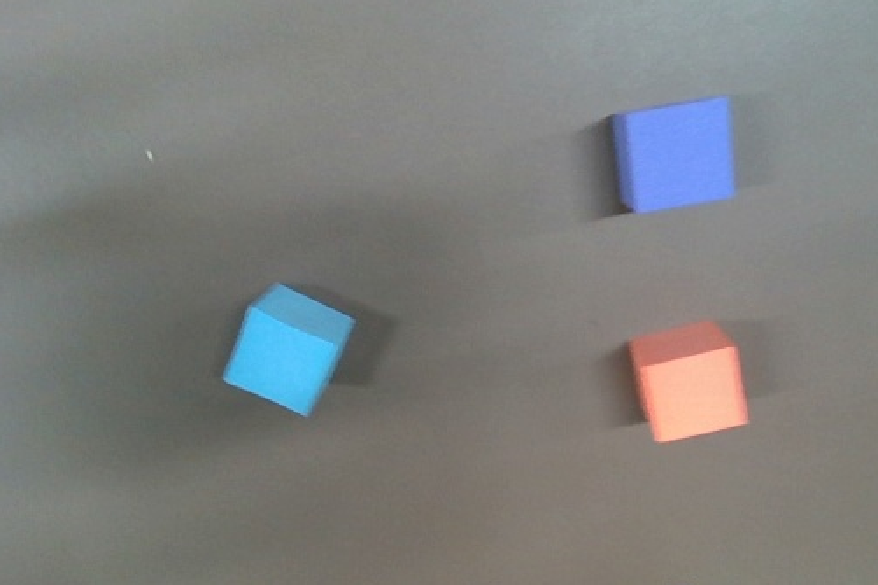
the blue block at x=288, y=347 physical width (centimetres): 6.7
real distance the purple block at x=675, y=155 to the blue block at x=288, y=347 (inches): 10.8
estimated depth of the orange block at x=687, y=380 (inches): 18.3
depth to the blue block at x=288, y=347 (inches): 17.5
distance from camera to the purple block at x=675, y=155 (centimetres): 41.1
